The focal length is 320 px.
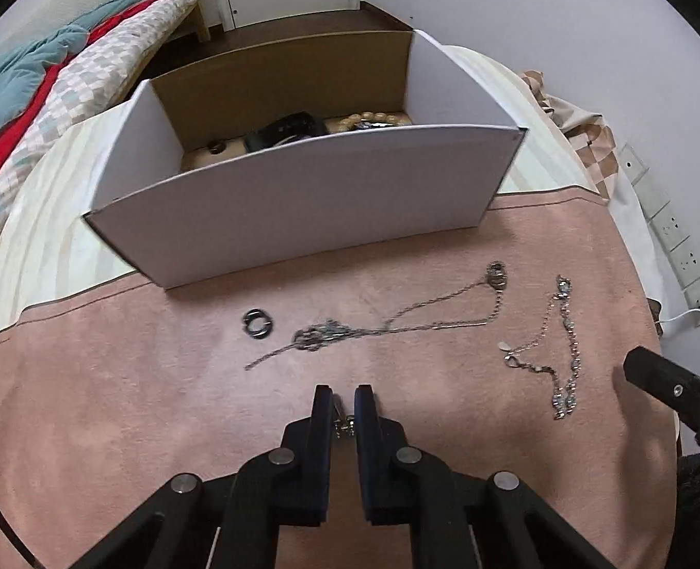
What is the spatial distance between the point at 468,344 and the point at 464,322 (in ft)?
0.036

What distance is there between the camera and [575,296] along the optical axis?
0.149 meters

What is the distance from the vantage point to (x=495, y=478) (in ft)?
0.207

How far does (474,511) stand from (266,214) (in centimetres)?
12.5

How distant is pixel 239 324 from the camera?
14.2 cm

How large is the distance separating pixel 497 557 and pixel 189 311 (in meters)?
0.160

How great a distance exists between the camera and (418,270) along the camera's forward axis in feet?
0.508

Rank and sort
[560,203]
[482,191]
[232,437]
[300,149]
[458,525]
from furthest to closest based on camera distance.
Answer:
[560,203] → [482,191] → [232,437] → [300,149] → [458,525]

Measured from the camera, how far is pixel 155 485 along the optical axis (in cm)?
10.5

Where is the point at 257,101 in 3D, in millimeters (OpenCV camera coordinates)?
(-61, -125, 182)

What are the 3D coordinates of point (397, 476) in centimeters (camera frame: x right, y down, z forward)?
(1.3, 5.0, 7.1)

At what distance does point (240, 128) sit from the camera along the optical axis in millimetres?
196

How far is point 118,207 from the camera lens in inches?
3.58

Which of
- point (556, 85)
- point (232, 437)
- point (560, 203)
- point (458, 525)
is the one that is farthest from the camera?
point (556, 85)

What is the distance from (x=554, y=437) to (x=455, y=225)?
122mm

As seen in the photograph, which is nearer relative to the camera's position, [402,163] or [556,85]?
[402,163]

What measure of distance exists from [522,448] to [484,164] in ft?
0.419

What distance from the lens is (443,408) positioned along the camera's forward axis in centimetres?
12.5

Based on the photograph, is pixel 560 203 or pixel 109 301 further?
pixel 560 203

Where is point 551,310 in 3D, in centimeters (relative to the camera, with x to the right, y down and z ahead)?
(10.9, 1.2, 14.5)

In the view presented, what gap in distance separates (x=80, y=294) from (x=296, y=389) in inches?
6.22

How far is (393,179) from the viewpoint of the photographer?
0.122 m

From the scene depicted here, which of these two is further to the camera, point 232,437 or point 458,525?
point 232,437
